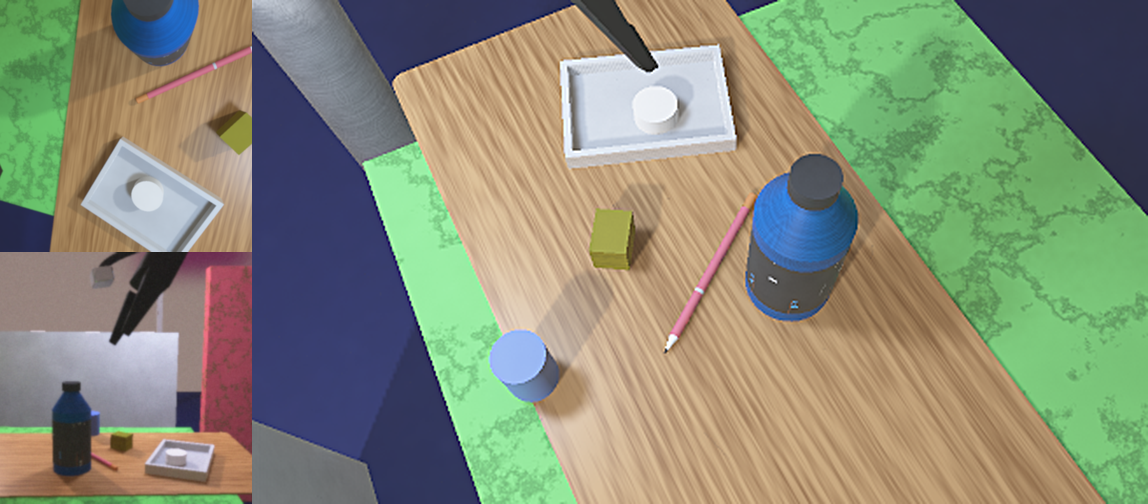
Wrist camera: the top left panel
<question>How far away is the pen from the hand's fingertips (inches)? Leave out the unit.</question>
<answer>8.4</answer>
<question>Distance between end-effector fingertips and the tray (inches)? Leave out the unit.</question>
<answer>10.1</answer>
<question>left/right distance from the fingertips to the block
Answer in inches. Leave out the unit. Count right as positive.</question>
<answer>4.5</answer>
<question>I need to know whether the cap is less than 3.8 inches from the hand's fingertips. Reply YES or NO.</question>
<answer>NO.</answer>
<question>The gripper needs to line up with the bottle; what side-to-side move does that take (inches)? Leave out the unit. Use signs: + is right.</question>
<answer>0.7</answer>
